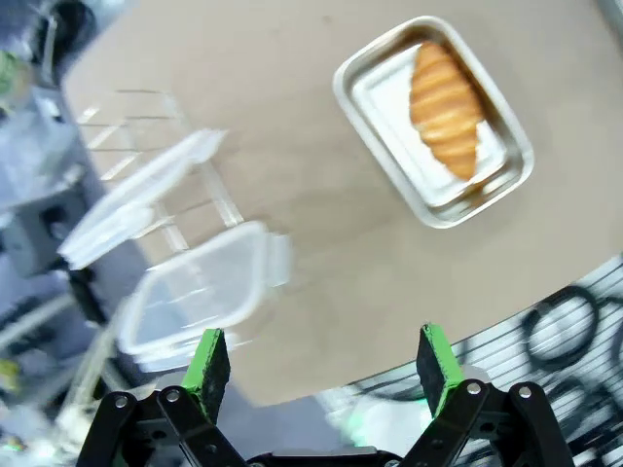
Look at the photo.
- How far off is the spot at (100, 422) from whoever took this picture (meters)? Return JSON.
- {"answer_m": 0.078}
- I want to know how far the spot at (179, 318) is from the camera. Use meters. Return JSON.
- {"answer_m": 0.353}
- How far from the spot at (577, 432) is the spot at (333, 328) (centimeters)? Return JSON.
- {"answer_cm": 65.6}
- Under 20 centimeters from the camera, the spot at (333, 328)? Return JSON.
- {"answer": false}
